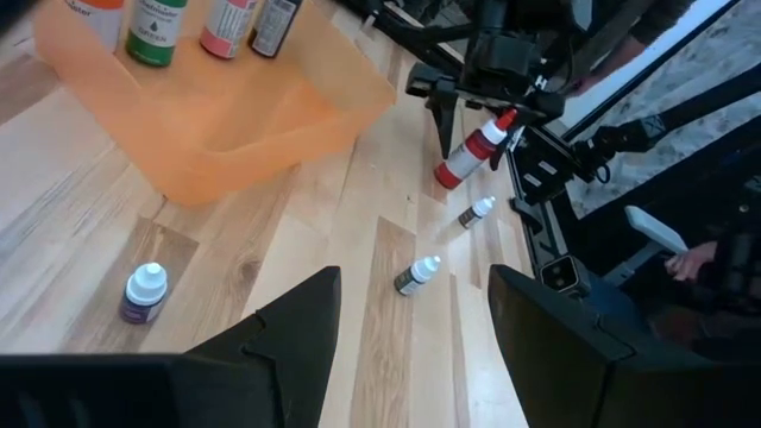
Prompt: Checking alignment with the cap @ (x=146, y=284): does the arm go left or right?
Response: Should be left.

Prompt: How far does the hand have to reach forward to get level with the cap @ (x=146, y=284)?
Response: It's 7.1 cm.

